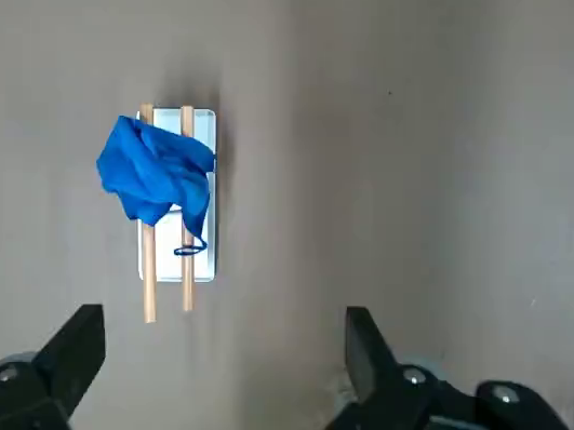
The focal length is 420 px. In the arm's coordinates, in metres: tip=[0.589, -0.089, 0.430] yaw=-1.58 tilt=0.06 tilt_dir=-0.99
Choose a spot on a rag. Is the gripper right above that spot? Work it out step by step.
Rag: pixel (156, 172)
Spot straight below the gripper: (233, 185)
Error right in the picture ≈ -0.073 m
Error up in the picture ≈ 0.033 m
Picture right, in the arm's axes = (cos(yaw), sin(yaw)) = (cos(-1.58), sin(-1.58)) = (-0.009, -1.000)
Picture up, in the arm's axes = (-sin(yaw), cos(yaw)) = (1.000, -0.009)
Move = error right × picture right + error up × picture up = -0.073 × (-0.009, -1.000) + 0.033 × (1.000, -0.009) = (0.034, 0.073) m
Goal = tip + move = (0.589, -0.089) + (0.034, 0.073) = (0.623, -0.016) m
Length of the move = √(0.034² + 0.073²) = 0.081 m
Lined up (within 0.02 m)? 0.081 ≥ 0.02, so no
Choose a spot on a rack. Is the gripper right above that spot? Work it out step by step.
Rack: pixel (149, 274)
Spot straight below the gripper: (233, 185)
Error right in the picture ≈ -0.095 m
Error up in the picture ≈ -0.089 m
Picture right, in the arm's axes = (cos(yaw), sin(yaw)) = (cos(-1.58), sin(-1.58)) = (-0.009, -1.000)
Picture up, in the arm's axes = (-sin(yaw), cos(yaw)) = (1.000, -0.009)
Move = error right × picture right + error up × picture up = -0.095 × (-0.009, -1.000) + (-0.089) × (1.000, -0.009) = (-0.088, 0.096) m
Goal = tip + move = (0.589, -0.089) + (-0.088, 0.096) = (0.501, 0.007) m
Length of the move = √((-0.088)² + 0.096²) = 0.130 m
Lined up (within 0.02 m)? 0.130 ≥ 0.02, so no
